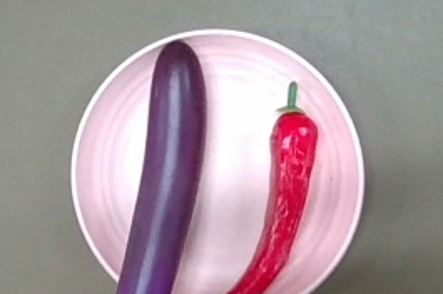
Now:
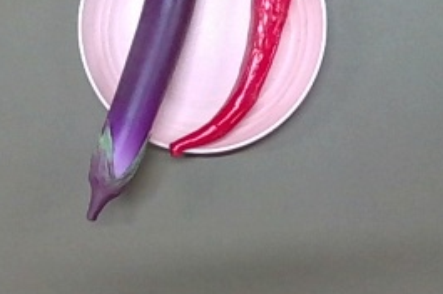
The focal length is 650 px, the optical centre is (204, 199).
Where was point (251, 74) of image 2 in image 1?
[276, 231]
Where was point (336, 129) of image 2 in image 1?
[387, 277]
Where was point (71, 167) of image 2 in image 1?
out of view
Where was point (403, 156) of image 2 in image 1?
out of view
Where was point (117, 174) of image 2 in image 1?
out of view
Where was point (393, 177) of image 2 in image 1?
out of view
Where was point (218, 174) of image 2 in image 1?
out of view
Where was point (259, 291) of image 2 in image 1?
out of view
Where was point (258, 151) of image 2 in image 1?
out of view
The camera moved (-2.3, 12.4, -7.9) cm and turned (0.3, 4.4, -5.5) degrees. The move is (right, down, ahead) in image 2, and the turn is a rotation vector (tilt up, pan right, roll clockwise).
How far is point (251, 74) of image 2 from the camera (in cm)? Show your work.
Match in image 1: (276, 231)
Lens distortion: small
Without the rotation = (276, 231) rotated by (-0.3, -4.4, 5.5) degrees = (222, 239)
Parallax in y = 239 - 74 = 165 px
Pixels from centre = 239 - 199 = 40 px
Depth = (focal length * move down - pixels from centre * move ahead) / parallax = (650 * 12.4 - 40 * (-7.9)) / 165 = (8060 - (-316)) / 165 = 8376 / 165 = 50.8 cm
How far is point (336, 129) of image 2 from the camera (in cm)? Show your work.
Match in image 1: (387, 277)
Lens distortion: small
Without the rotation = (387, 277) rotated by (-0.3, -4.4, 5.5) degrees = (326, 294)
Parallax in y = 294 - 129 = 165 px
Pixels from centre = 294 - 199 = 95 px
Depth = (focal length * move down - pixels from centre * move ahead) / parallax = (650 * 12.4 - 95 * (-7.9)) / 165 = (8060 - (-750.5)) / 165 = 8810.5 / 165 = 53.4 cm
